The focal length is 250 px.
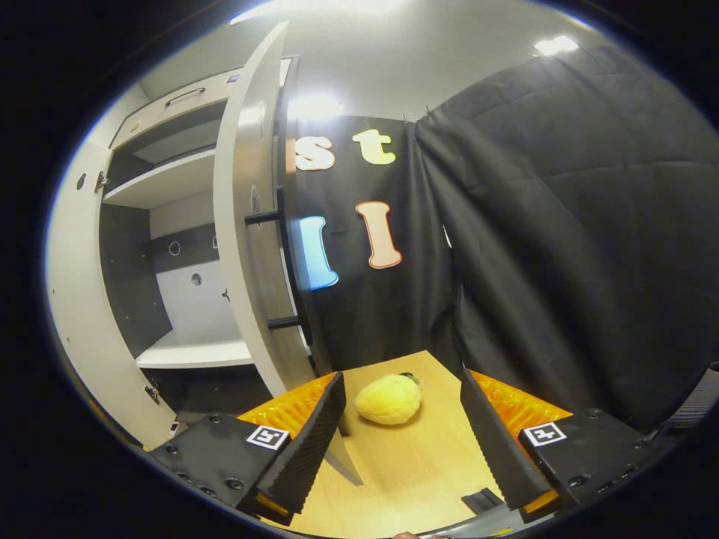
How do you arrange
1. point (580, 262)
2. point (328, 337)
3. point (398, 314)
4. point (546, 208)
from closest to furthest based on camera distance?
point (580, 262) → point (546, 208) → point (328, 337) → point (398, 314)

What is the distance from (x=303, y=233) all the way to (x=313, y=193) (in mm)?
200

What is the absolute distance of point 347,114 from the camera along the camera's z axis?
114.6 centimetres

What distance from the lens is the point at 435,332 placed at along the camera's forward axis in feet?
3.307

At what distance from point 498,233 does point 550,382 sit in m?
0.633

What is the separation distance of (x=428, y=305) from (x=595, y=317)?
694mm

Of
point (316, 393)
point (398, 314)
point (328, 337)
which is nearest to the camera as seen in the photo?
point (316, 393)

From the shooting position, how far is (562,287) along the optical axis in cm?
49.9

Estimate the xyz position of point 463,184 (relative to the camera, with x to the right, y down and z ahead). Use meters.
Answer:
(0.410, -0.402, 0.849)

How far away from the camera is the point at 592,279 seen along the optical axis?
1.323 feet

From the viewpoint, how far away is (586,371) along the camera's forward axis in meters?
0.388

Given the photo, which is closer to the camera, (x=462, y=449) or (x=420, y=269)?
(x=462, y=449)

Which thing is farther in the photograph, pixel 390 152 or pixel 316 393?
pixel 390 152

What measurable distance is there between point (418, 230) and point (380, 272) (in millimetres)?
285

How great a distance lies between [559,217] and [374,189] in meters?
0.747

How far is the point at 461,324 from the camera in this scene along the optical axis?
950mm

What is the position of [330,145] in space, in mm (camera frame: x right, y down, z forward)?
(-156, -636, 946)

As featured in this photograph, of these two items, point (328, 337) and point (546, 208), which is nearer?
point (546, 208)

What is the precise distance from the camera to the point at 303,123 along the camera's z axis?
0.902 meters

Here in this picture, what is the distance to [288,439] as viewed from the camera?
0.067 meters

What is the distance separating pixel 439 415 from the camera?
0.533 metres

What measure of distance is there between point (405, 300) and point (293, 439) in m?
0.966

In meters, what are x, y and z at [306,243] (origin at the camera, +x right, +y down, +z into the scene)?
(-0.188, -0.102, 0.820)
